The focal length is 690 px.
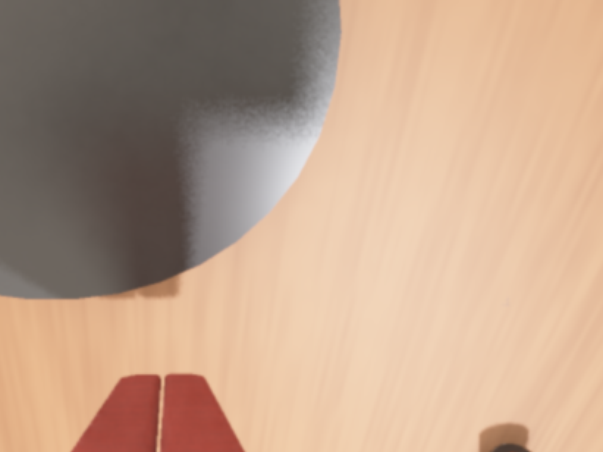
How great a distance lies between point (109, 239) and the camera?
10.9 centimetres

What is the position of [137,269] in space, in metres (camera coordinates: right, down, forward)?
(-0.027, 0.007, 0.113)

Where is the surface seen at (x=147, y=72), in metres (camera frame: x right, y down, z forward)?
(-0.021, -0.021, 0.092)

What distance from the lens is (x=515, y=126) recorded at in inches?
4.26

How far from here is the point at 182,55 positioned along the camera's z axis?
0.091 meters

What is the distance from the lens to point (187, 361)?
13.4 cm

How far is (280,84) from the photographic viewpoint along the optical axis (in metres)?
0.095

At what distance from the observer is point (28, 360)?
0.130 metres

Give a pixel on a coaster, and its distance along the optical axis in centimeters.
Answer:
[16,40], 8.7 centimeters

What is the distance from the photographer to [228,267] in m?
0.120

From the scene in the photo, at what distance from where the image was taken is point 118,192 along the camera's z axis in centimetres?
10.3
